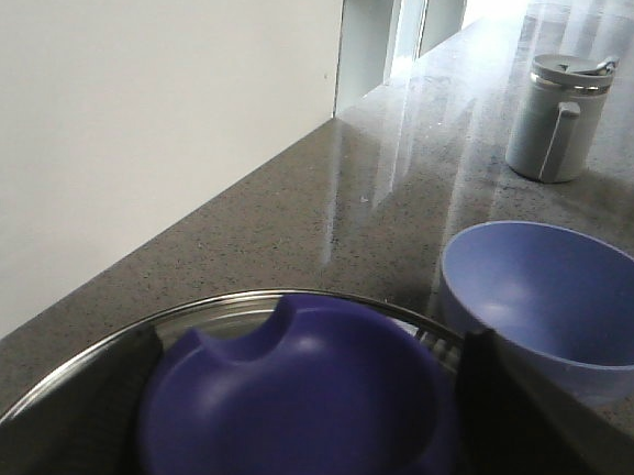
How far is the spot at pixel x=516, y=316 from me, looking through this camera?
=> 16.4 inches
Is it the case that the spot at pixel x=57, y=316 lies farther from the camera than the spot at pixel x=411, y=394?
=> yep
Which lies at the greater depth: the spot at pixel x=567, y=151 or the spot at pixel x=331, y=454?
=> the spot at pixel x=567, y=151
